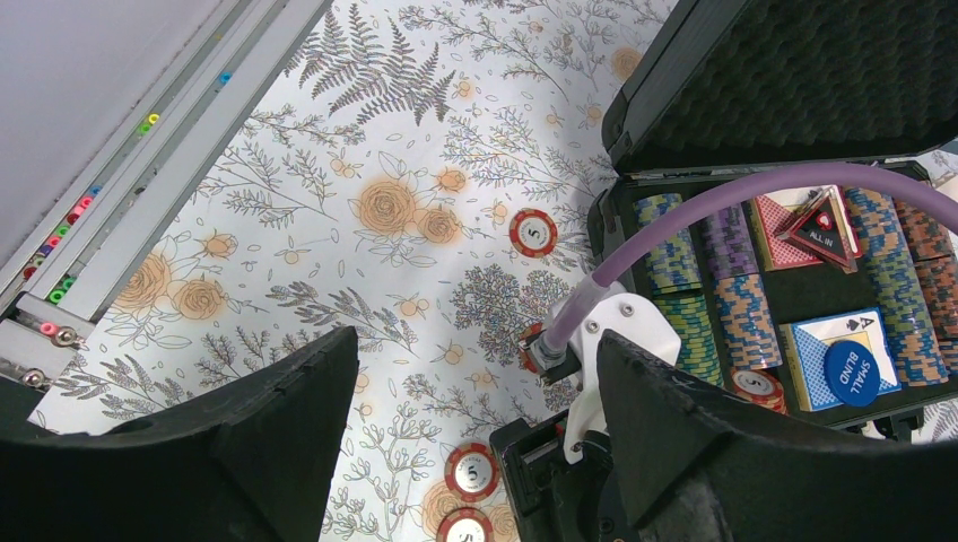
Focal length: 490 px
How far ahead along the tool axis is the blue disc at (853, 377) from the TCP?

0.091 m.

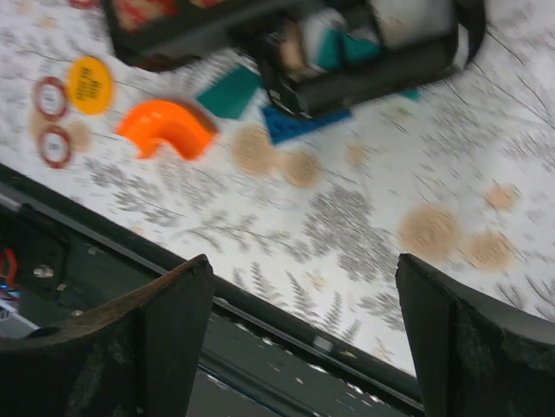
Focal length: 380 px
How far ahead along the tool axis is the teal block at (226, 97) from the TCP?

0.161 m.

